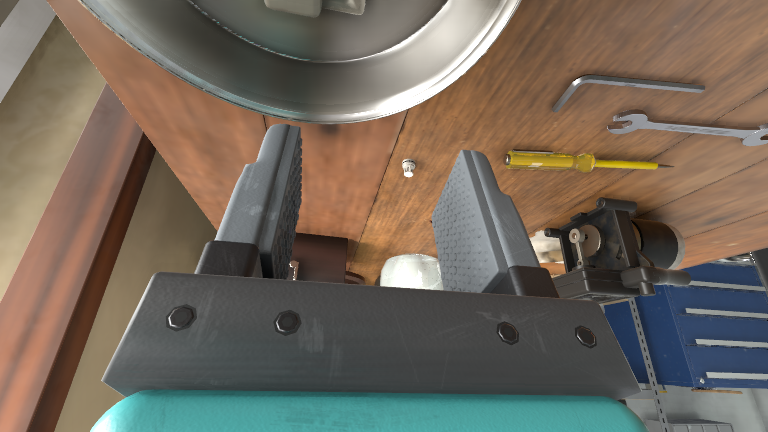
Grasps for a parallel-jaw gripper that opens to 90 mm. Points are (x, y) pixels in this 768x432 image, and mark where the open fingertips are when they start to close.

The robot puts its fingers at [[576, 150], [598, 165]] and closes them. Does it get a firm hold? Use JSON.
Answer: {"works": false, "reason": "slips"}

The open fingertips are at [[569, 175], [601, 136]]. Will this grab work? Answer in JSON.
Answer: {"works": true}

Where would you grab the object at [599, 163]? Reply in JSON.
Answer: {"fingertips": [[548, 176], [585, 134]]}

